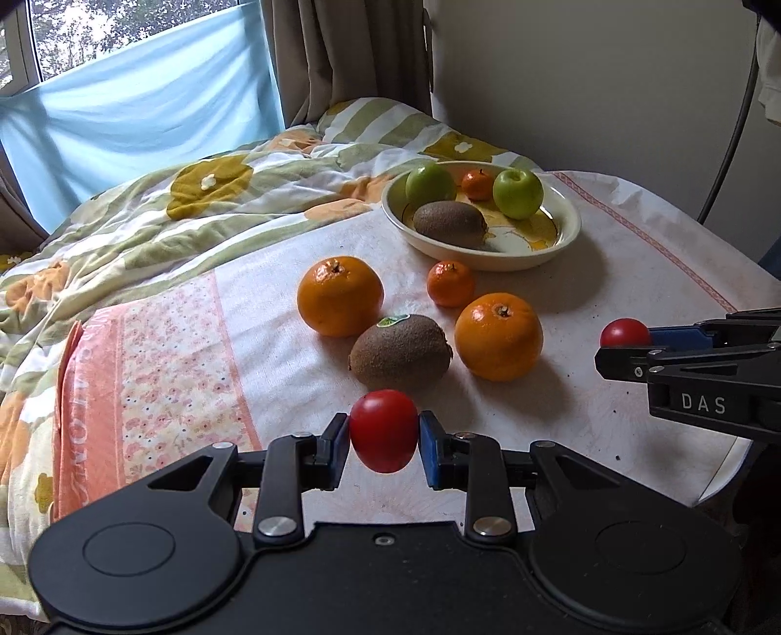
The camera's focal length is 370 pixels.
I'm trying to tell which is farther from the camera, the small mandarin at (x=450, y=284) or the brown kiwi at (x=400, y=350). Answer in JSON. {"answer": "small mandarin"}
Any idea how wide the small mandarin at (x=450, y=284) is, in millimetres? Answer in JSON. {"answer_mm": 38}
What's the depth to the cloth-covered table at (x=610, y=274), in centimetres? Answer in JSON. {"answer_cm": 30.5}
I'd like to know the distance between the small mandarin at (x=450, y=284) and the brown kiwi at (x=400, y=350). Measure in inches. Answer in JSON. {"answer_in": 3.2}
